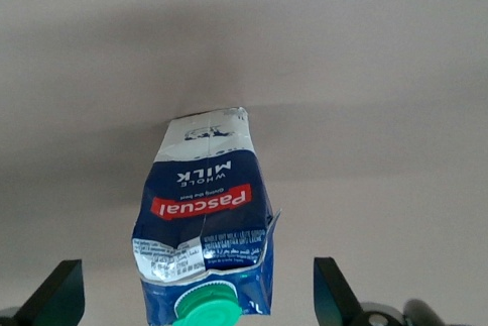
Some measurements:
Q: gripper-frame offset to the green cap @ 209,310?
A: The gripper should go 4 millimetres to the right, 31 millimetres down and 16 millimetres forward.
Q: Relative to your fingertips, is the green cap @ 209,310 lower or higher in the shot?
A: In the shot, the green cap @ 209,310 appears lower than the fingertips.
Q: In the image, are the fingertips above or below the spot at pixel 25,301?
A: The fingertips appear above the spot at pixel 25,301 in the image.
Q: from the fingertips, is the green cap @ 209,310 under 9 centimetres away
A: yes
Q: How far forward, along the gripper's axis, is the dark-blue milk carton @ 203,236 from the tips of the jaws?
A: The dark-blue milk carton @ 203,236: 18 millimetres.
